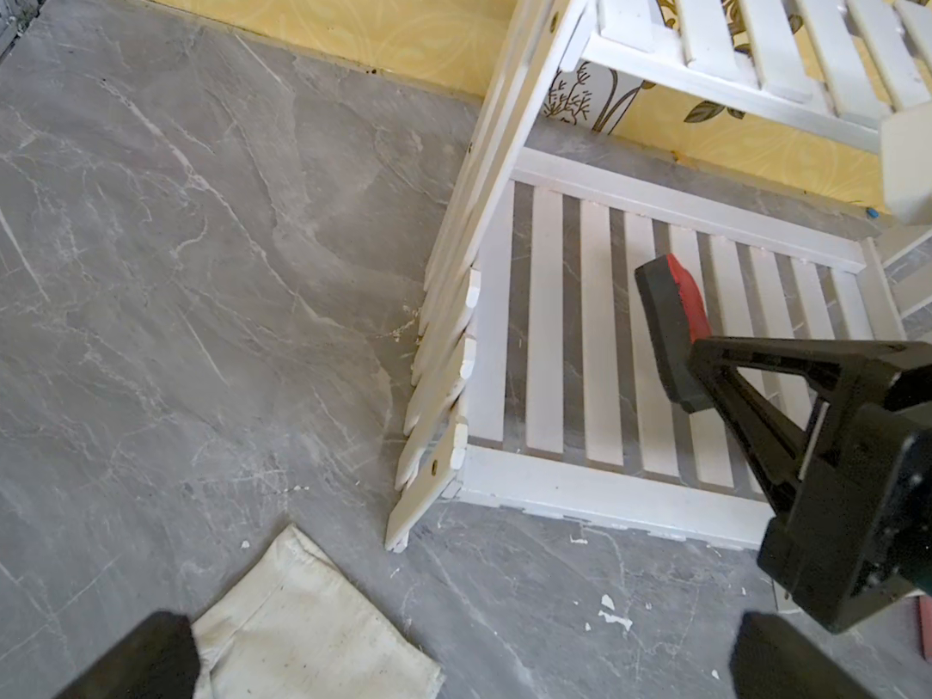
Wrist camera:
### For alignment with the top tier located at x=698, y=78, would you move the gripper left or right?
right

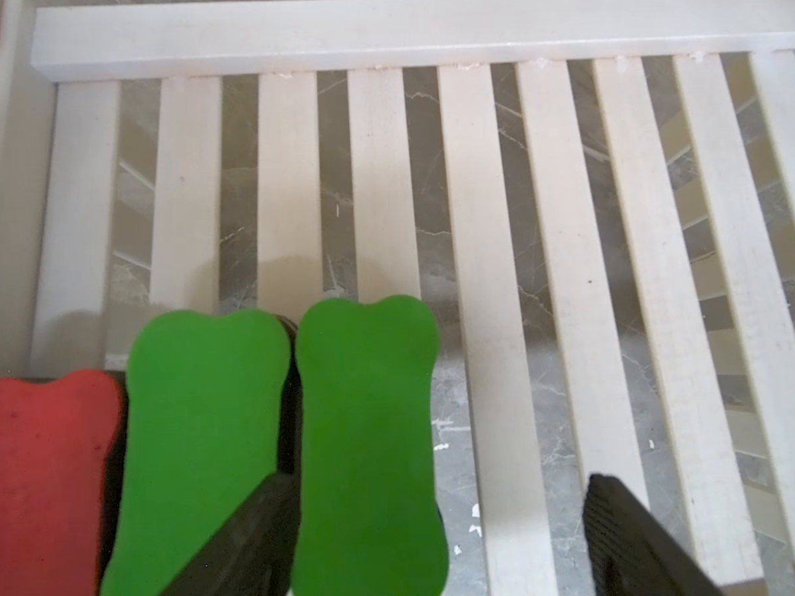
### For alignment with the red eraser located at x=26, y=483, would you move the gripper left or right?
left

